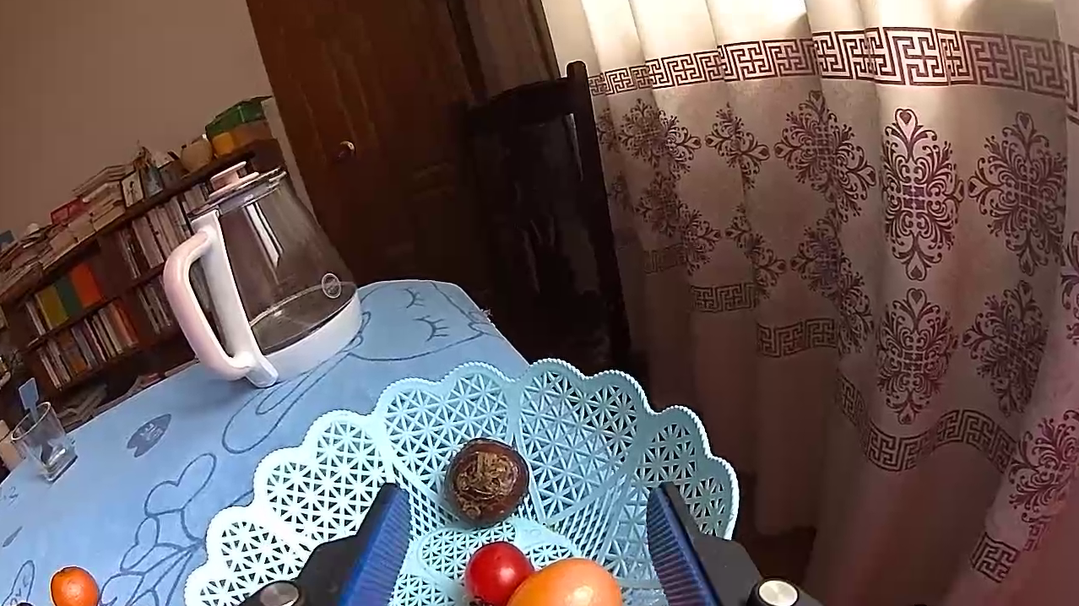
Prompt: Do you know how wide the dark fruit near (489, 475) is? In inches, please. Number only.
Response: 1.5

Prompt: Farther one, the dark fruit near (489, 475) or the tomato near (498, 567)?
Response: dark fruit

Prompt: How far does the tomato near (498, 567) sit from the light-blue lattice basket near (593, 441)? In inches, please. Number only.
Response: 3.2

